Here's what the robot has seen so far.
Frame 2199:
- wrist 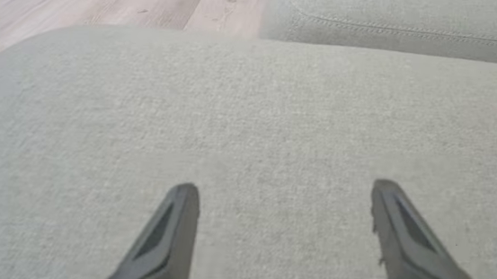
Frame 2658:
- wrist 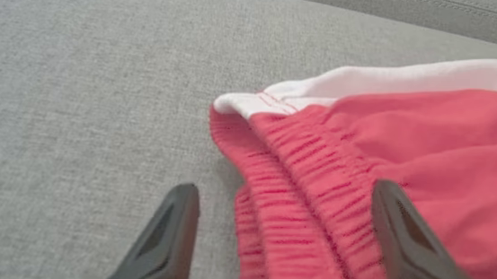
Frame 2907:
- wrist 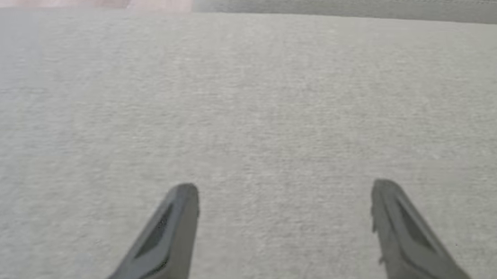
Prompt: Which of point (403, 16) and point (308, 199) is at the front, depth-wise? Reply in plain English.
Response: Point (308, 199) is closest.

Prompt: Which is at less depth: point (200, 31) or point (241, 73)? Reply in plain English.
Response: It looks like point (241, 73) is nearer.

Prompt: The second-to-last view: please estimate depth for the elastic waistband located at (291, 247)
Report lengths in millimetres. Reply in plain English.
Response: The depth is 104 millimetres.

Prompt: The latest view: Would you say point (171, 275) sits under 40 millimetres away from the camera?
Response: no

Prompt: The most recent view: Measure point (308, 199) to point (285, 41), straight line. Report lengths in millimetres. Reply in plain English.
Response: About 162 millimetres.

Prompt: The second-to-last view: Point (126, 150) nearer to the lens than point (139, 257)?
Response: no

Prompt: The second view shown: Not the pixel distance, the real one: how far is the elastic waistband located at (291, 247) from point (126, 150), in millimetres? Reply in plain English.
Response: Around 74 millimetres, point to point.

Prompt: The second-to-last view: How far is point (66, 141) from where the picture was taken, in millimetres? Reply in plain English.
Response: Depth: 152 millimetres.

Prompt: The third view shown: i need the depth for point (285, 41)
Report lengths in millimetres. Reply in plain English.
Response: I'd estimate 322 millimetres.

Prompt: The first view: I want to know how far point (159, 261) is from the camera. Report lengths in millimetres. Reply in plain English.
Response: I'd say 82 millimetres.

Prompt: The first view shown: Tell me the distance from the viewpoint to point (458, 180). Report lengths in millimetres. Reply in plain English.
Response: Point (458, 180) sits about 238 millimetres away.

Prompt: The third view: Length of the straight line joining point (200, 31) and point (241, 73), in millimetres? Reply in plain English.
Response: Estimated: 76 millimetres.

